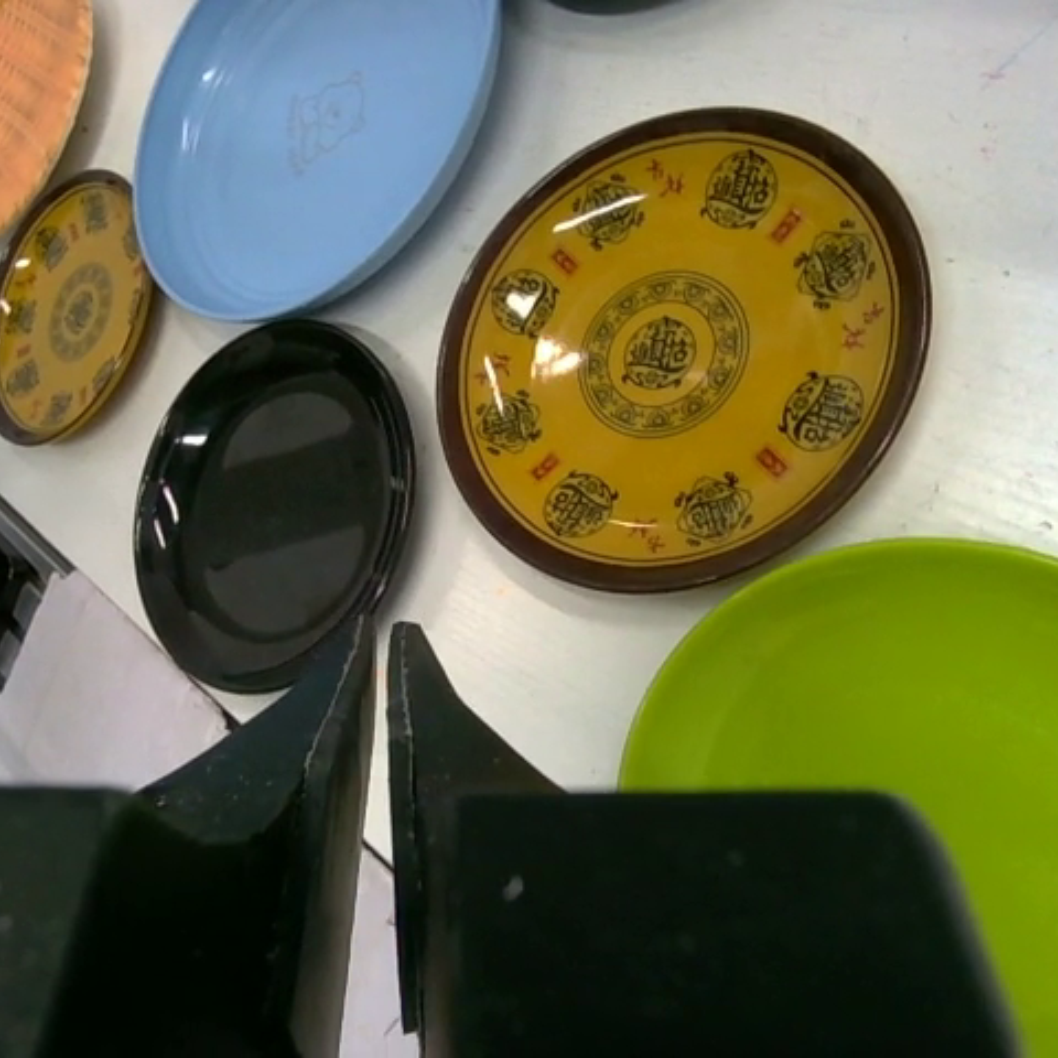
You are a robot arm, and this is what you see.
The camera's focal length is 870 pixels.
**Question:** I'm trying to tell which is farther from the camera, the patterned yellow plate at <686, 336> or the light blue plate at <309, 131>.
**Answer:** the light blue plate

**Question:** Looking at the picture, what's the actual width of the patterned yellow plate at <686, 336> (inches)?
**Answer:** 5.9 inches

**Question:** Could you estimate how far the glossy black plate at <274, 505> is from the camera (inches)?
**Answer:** 14.1 inches

